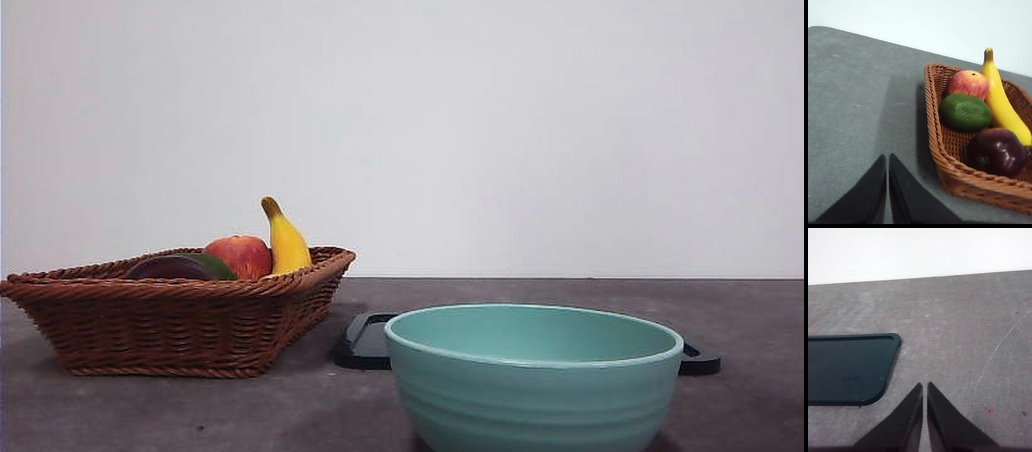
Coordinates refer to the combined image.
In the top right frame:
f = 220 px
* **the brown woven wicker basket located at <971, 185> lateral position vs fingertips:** 78mm right.
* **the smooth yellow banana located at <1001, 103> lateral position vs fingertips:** 190mm right.
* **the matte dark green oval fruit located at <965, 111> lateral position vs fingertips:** 112mm right.
